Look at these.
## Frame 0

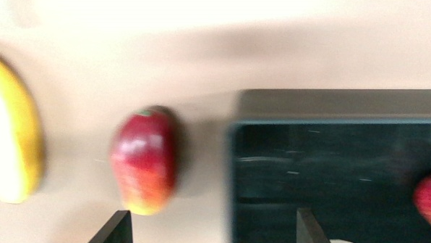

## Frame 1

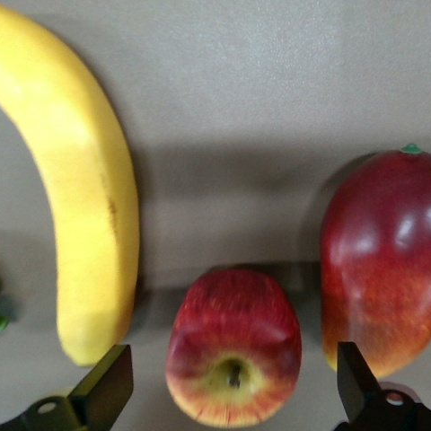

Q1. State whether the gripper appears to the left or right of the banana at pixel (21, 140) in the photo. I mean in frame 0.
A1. right

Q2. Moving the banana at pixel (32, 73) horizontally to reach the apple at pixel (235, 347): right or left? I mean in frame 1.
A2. right

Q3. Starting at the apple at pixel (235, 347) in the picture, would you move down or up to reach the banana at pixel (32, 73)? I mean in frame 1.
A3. up

